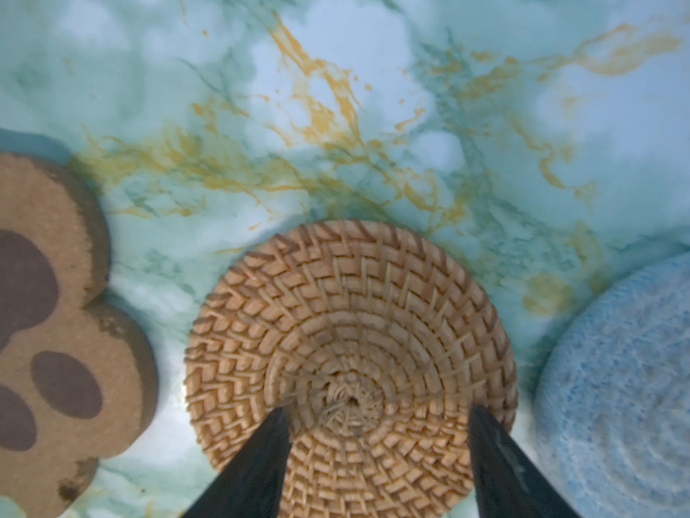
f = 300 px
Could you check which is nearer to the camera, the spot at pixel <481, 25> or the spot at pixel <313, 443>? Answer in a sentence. That would be the spot at pixel <481, 25>.
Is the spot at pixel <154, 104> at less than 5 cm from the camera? No.
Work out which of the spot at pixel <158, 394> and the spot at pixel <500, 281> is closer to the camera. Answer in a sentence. It's the spot at pixel <500, 281>.
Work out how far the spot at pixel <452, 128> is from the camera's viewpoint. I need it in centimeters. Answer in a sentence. It's 8.1 cm away.
